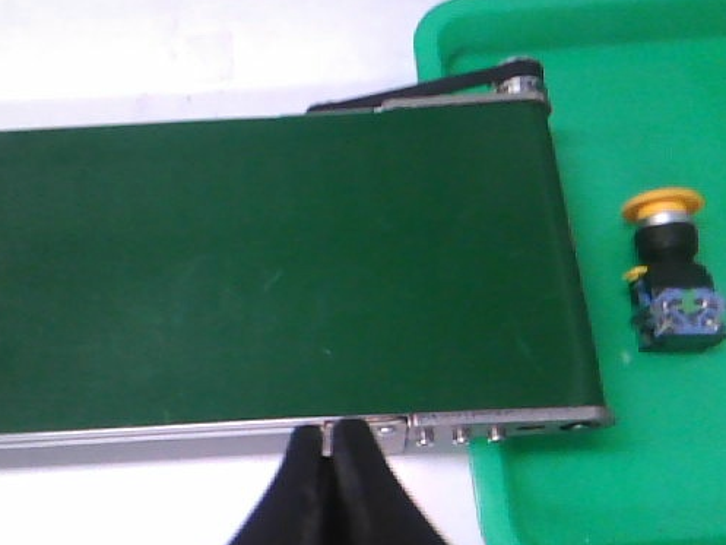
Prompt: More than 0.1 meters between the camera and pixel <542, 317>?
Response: Yes.

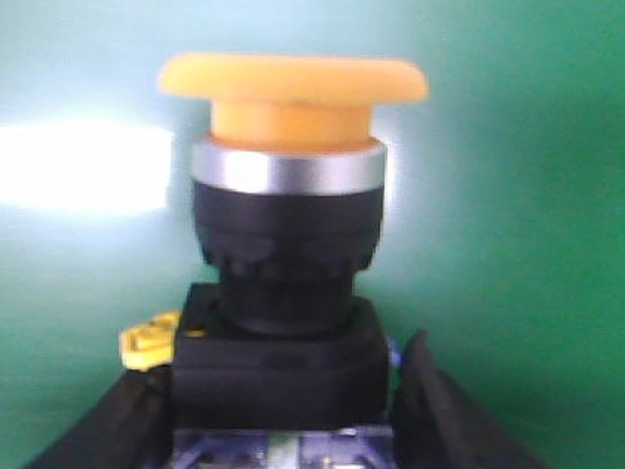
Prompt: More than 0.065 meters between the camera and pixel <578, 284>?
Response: Yes.

